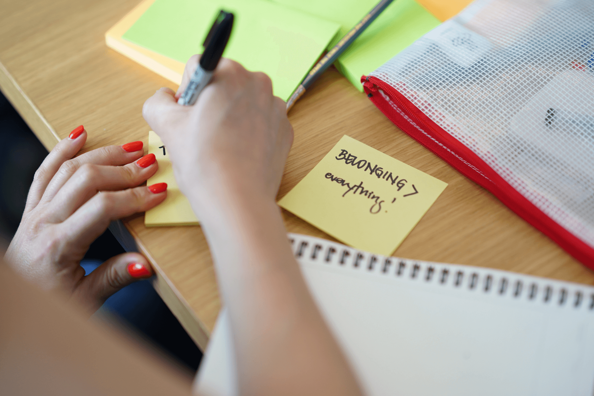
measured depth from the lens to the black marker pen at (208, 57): 248mm
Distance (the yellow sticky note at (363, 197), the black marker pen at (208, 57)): 128mm
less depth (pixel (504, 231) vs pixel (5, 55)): pixel (504, 231)
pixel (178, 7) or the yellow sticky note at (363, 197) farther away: pixel (178, 7)
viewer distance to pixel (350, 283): 250mm
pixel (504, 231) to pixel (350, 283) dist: 104mm
